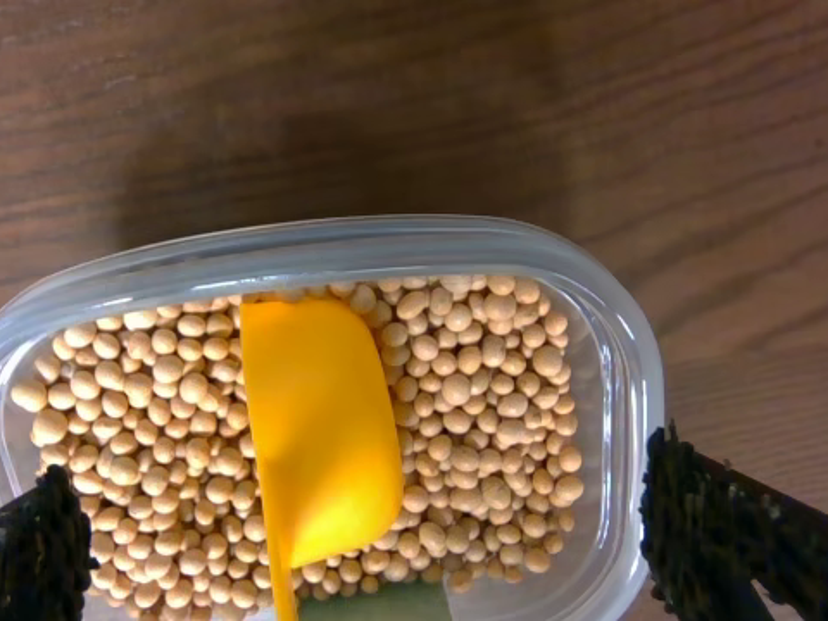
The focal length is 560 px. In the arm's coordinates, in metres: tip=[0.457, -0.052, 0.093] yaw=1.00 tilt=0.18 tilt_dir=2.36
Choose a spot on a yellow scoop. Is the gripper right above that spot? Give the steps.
Yellow scoop: at (318, 394)
Spot straight below the gripper: (339, 426)
Offset right in the picture ≈ -0.006 m
Offset up in the picture ≈ 0.007 m
Picture right, in the arm's axes = (cos(yaw), sin(yaw)) = (cos(1.00), sin(1.00)) = (0.540, 0.841)
Picture up, in the arm's axes = (-sin(yaw), cos(yaw)) = (-0.841, 0.540)
Move = offset right × picture right + offset up × picture up = -0.006 × (0.540, 0.841) + 0.007 × (-0.841, 0.540) = (-0.009, -0.001) m
Target = tip + move = (0.457, -0.052) + (-0.009, -0.001) = (0.448, -0.053) m
Distance to move = √((-0.009)² + (-0.001)²) = 0.009 m
Lined up (within 0.02 m)? 0.009 < 0.02, so yes
